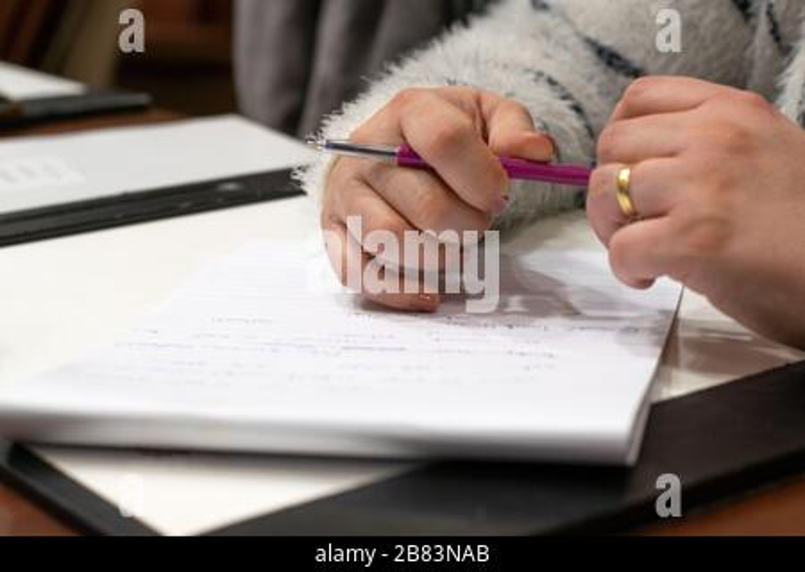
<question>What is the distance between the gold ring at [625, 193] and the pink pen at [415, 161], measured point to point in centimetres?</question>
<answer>9.8 centimetres.</answer>
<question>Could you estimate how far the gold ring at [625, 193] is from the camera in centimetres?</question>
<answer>75.0 centimetres.</answer>
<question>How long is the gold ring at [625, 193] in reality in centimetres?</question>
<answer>2.1 centimetres.</answer>
